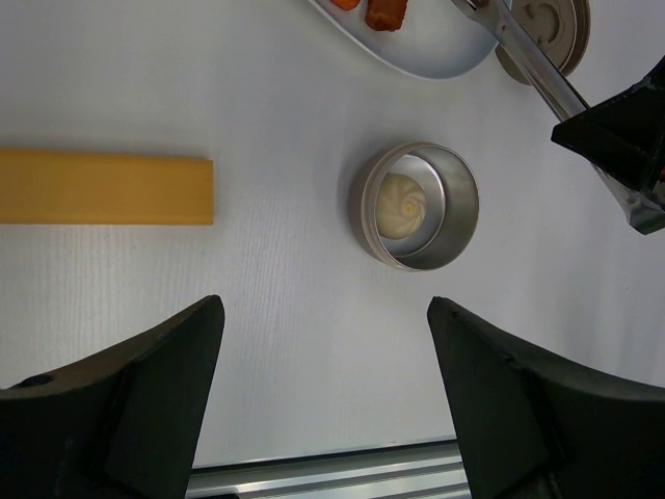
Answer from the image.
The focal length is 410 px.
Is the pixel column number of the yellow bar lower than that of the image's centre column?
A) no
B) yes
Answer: B
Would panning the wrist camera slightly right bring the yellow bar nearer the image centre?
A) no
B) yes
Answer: A
